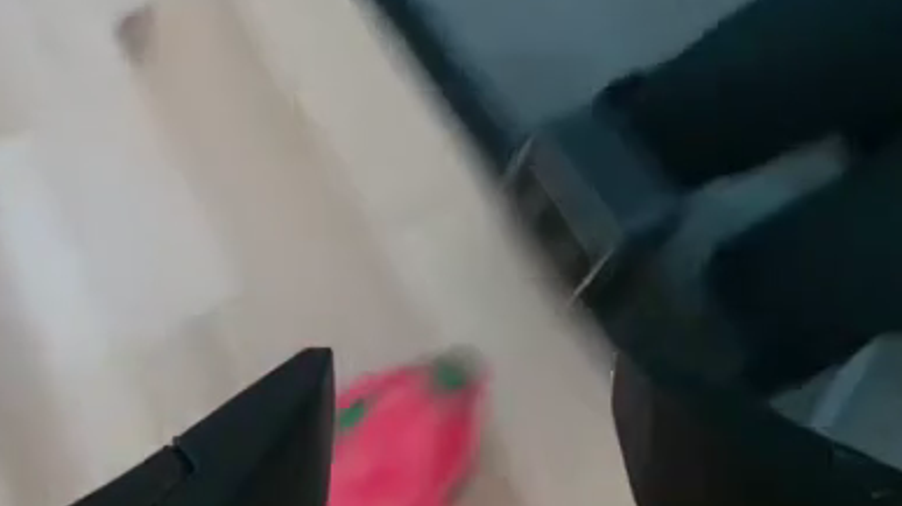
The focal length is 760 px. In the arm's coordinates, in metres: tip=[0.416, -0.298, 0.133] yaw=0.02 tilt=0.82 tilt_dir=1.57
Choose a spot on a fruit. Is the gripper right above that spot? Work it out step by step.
Fruit: pixel (395, 472)
Where the gripper would land: (448, 494)
Offset right in the picture ≈ -0.014 m
Offset up in the picture ≈ 0.004 m
Picture right, in the arm's axes = (cos(yaw), sin(yaw)) = (cos(0.02), sin(0.02)) = (1.000, 0.020)
Picture up, in the arm's axes = (-sin(yaw), cos(yaw)) = (-0.020, 1.000)
Move = offset right × picture right + offset up × picture up = -0.014 × (1.000, 0.020) + 0.004 × (-0.020, 1.000) = (-0.014, 0.004) m
Goal = tip + move = (0.416, -0.298) + (-0.014, 0.004) = (0.402, -0.294) m
Length of the move = √((-0.014)² + 0.004²) = 0.015 m
Lined up (within 0.02 m)? 0.015 < 0.02, so yes
